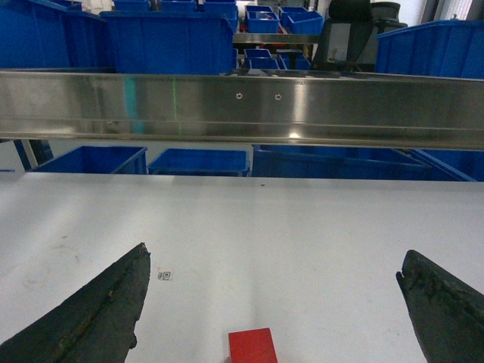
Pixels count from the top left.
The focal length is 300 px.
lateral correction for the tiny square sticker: Left.
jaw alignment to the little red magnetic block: 0.3 inches left, then 6.1 inches down.
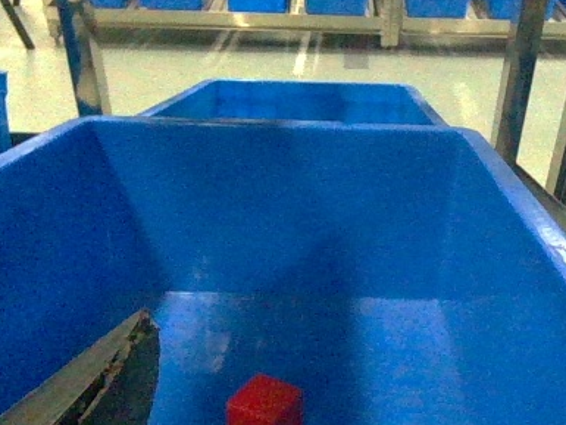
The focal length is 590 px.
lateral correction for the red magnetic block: Left.
